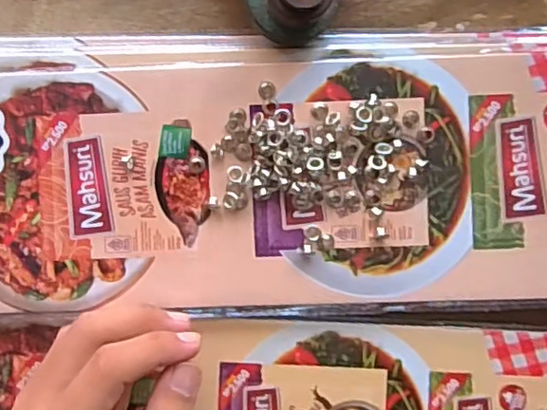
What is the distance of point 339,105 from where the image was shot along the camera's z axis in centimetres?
30.9

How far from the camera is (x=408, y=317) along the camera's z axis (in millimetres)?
337

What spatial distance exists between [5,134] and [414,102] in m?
0.214

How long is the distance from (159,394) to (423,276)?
147 millimetres

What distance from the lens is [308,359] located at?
13.43 inches

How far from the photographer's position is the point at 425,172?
0.322 meters

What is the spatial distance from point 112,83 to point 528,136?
0.215m

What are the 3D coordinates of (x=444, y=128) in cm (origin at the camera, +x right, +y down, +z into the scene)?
(8.6, -4.2, 32.0)

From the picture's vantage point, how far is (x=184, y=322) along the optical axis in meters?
0.299

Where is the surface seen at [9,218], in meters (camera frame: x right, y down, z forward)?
(-0.140, 0.007, 0.302)

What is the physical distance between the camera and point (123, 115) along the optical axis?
30.1 cm

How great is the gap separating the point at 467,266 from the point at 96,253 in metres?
0.193

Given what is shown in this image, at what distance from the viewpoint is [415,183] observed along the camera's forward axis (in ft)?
1.058

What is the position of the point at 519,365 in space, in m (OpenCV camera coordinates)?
(0.127, 0.082, 0.355)

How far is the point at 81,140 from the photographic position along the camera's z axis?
30.1cm

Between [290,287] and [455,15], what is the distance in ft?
0.570

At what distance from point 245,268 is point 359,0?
16.0cm

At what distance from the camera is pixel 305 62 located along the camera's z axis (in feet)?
1.009
